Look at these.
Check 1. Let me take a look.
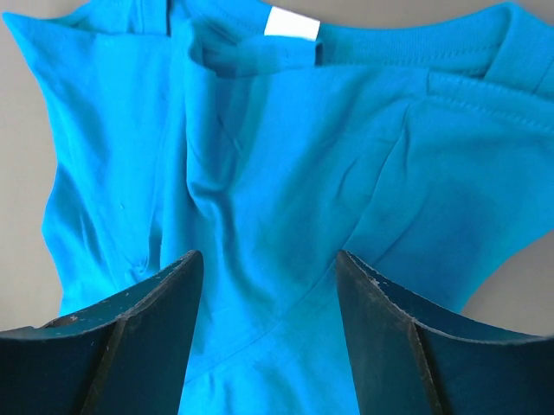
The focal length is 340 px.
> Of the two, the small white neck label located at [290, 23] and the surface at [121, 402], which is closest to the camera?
surface at [121, 402]
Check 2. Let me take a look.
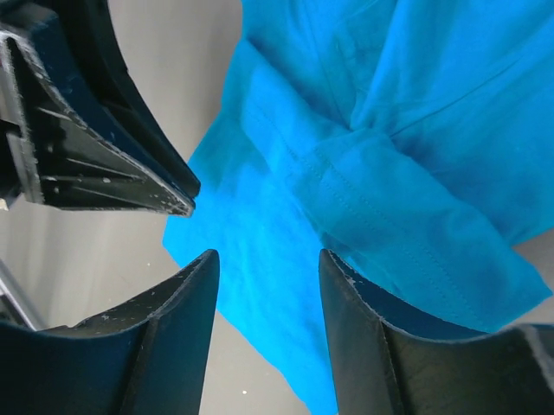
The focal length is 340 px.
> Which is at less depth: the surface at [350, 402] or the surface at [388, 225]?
surface at [350, 402]
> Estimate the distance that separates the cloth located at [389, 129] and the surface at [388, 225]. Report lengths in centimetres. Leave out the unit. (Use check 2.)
5.3
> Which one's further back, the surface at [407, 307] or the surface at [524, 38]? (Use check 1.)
surface at [524, 38]
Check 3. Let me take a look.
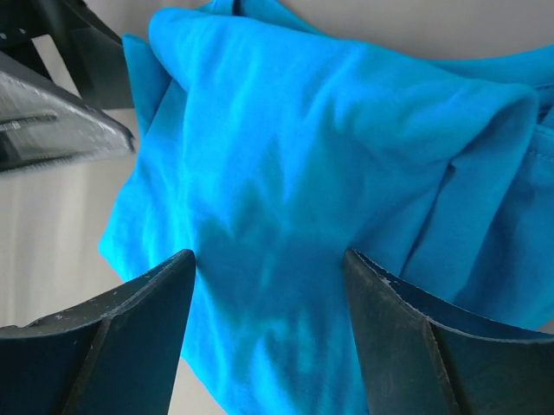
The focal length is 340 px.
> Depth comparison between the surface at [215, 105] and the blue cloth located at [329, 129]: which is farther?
surface at [215, 105]
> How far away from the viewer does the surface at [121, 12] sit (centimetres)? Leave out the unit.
25.4
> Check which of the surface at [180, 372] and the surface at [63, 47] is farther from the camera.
surface at [180, 372]
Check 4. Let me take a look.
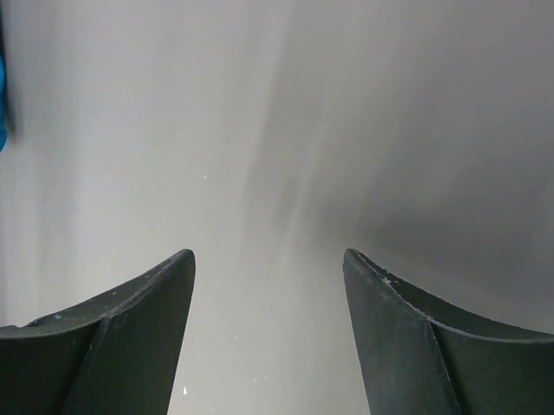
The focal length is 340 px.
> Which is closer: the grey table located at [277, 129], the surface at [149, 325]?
surface at [149, 325]
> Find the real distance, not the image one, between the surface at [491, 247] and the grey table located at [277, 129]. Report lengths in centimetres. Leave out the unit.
10.7
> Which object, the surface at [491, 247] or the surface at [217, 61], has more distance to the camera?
surface at [217, 61]
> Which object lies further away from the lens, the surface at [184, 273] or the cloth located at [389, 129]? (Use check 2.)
cloth located at [389, 129]
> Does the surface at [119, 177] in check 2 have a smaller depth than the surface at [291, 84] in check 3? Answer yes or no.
No.
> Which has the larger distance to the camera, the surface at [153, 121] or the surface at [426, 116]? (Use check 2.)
surface at [153, 121]
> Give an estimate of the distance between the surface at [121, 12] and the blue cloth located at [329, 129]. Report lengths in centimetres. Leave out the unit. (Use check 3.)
22.5
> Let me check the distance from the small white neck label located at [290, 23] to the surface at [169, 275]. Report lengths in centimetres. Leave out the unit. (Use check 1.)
11.7
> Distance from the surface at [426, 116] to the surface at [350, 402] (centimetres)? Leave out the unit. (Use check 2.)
13.4
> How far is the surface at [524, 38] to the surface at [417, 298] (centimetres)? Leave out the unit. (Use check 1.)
9.8
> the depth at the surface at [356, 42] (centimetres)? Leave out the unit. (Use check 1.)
14.1
